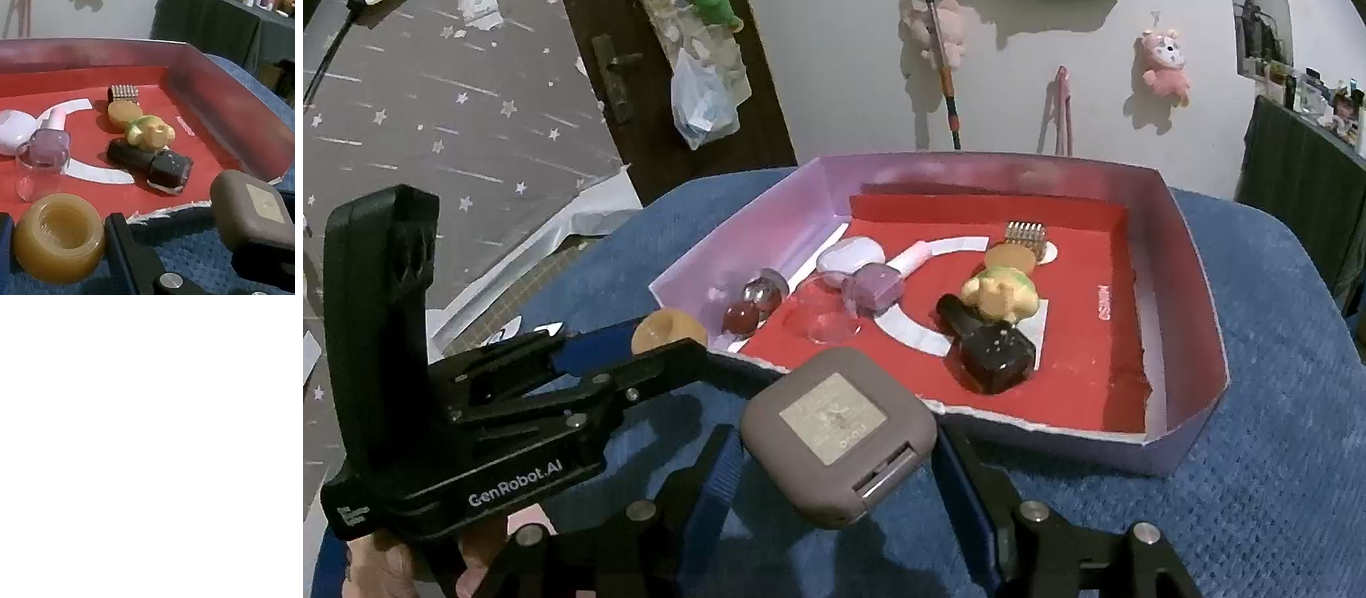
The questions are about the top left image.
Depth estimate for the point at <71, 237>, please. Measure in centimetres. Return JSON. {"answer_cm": 10.8}
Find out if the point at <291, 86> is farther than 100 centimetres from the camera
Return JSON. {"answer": true}
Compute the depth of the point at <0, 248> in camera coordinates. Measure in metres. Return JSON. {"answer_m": 0.088}
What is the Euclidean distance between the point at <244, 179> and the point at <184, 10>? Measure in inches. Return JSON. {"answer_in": 60.3}
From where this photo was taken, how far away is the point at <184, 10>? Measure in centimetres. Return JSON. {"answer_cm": 149.8}
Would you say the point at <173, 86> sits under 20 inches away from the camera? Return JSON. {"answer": true}
